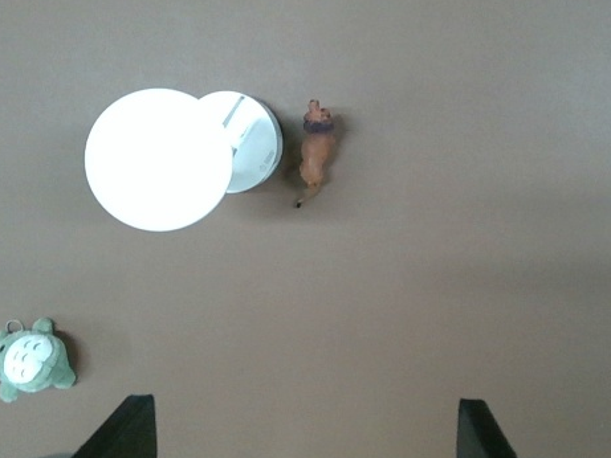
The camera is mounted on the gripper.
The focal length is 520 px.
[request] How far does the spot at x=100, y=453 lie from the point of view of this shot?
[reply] About 12.0 cm
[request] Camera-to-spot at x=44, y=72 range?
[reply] About 65.6 cm
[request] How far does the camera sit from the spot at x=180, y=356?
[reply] About 69.9 cm
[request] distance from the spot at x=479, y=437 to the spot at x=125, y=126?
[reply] About 37.7 cm
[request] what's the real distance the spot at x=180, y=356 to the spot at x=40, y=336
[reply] About 18.0 cm
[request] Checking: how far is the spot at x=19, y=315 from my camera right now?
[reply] About 72.1 cm
